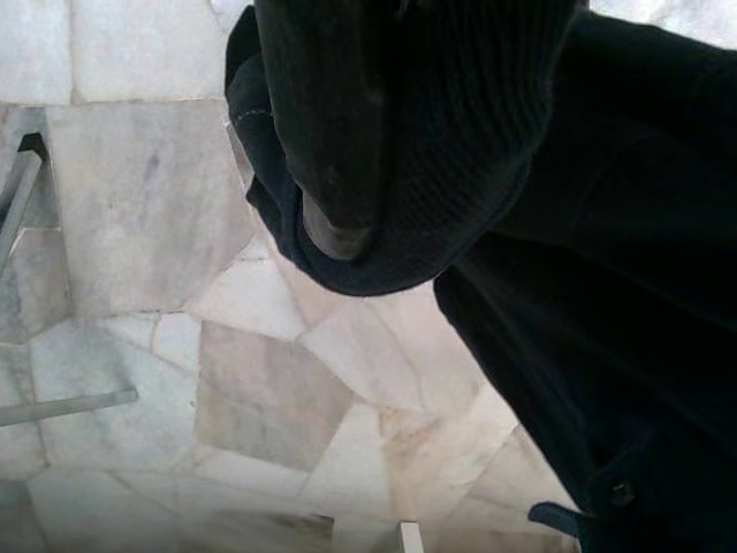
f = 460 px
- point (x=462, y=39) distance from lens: 2.6 in
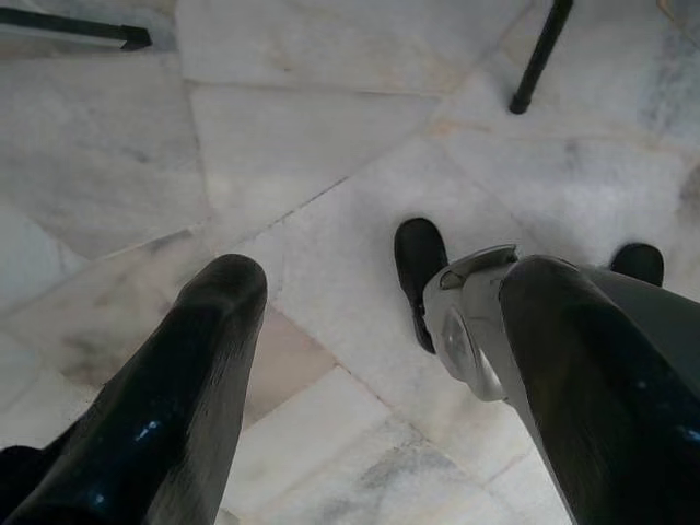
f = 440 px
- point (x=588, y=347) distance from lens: 2.7 in
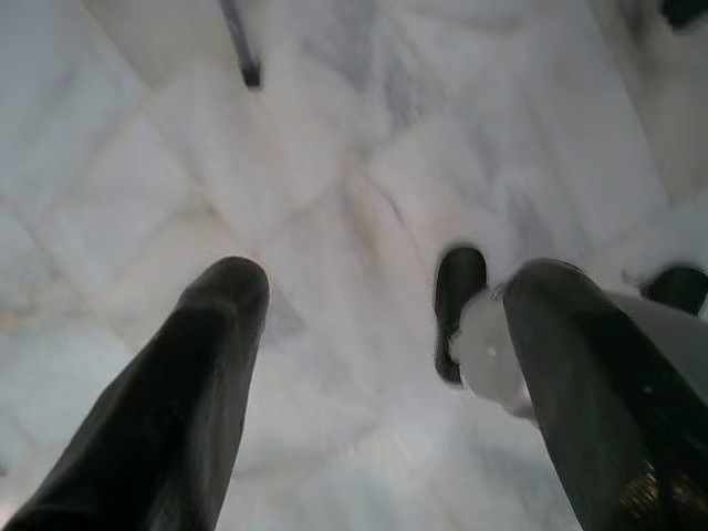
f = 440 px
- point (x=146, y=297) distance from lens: 26.3 in
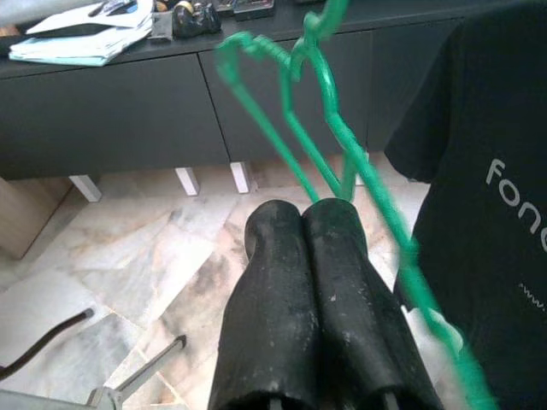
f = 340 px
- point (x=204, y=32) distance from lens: 29.9 in
